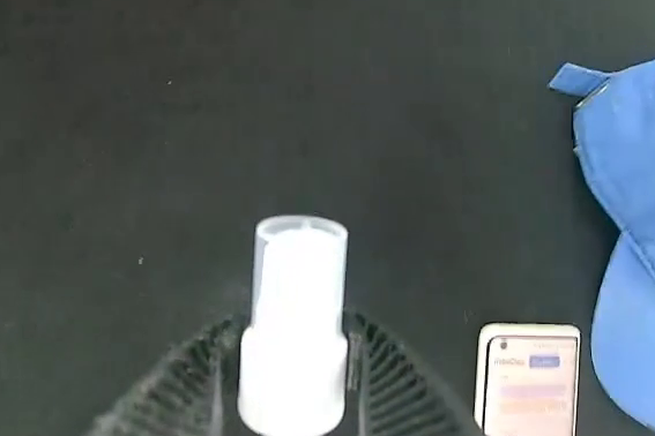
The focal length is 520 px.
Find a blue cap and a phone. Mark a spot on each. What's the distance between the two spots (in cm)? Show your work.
Blue cap: pixel (646, 228), depth ≈ 33.5 cm
Phone: pixel (528, 413), depth ≈ 32.7 cm
Difference across the image ≈ 13.9 cm
Depth difference = 33.5 - 32.7 = 0.8 cm
Total distance = √(difference across the image² + depth difference²) = √(13.9² + 0.8²) = 13.9 cm
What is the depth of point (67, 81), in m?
0.227
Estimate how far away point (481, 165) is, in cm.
31.3
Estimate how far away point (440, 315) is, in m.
0.303
